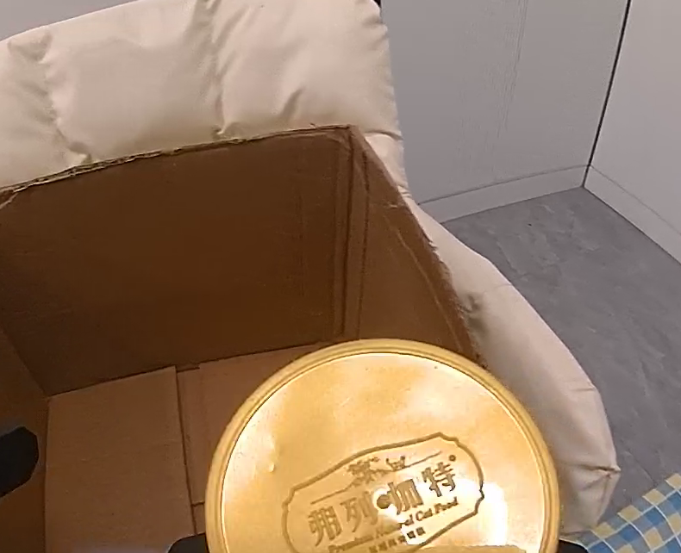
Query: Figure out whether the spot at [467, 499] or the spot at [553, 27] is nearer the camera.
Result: the spot at [467, 499]
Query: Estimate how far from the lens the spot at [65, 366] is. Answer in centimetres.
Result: around 41.5 cm
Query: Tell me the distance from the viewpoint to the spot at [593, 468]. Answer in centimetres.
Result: around 29.6 cm
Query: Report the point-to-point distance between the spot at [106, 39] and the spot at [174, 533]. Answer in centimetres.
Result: around 44.5 cm
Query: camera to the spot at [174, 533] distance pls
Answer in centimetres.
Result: around 34.3 cm
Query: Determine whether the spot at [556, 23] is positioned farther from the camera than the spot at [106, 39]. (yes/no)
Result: yes
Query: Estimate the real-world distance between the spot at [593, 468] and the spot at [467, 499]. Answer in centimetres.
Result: around 27.8 cm
